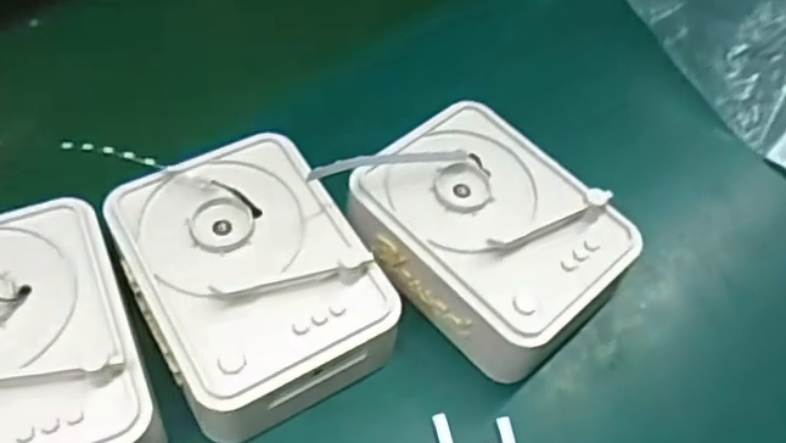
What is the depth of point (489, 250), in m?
0.35
